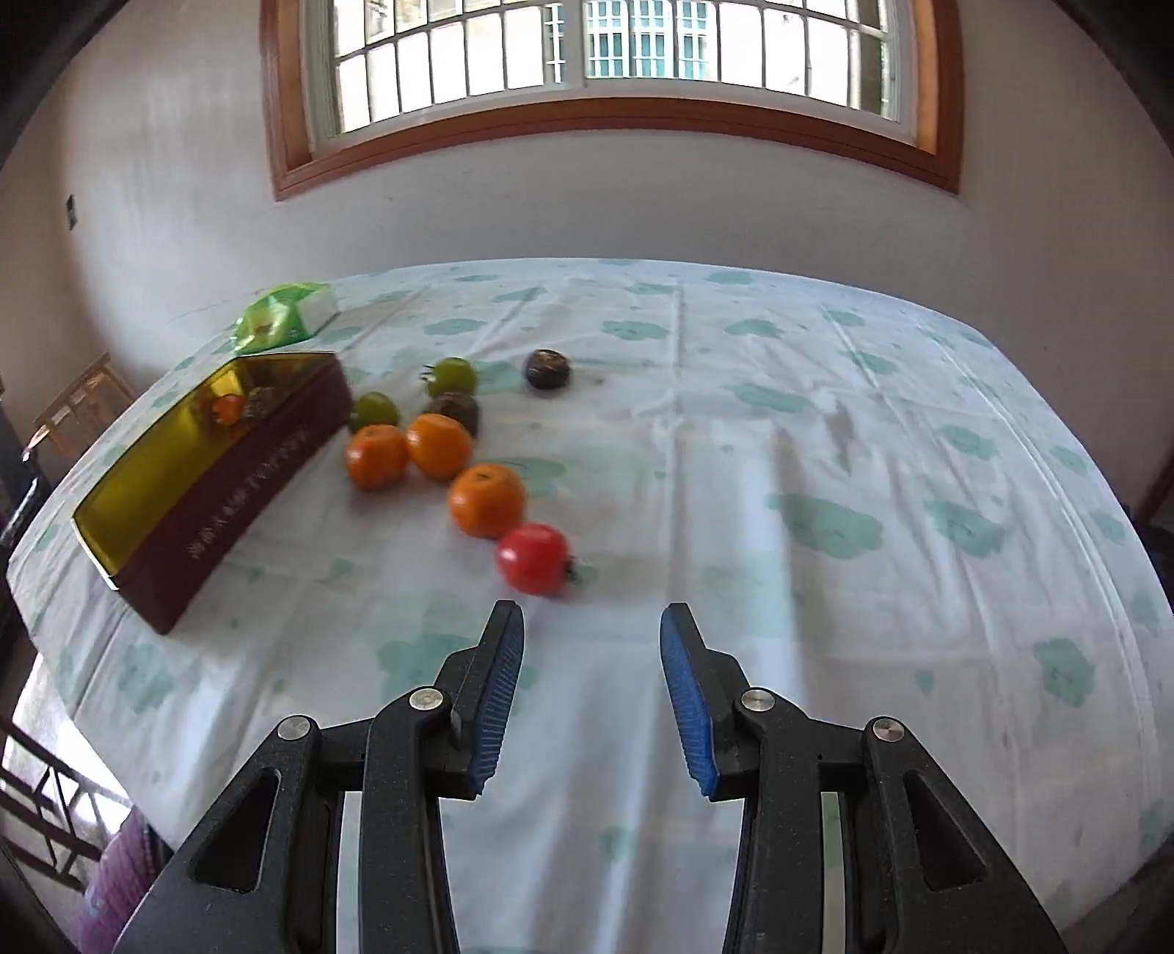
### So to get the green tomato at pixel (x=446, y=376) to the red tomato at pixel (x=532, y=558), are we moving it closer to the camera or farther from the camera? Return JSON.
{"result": "closer"}

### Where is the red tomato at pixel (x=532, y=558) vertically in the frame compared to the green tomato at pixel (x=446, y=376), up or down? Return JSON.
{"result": "down"}

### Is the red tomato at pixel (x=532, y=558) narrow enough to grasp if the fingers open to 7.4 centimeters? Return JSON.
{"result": true}

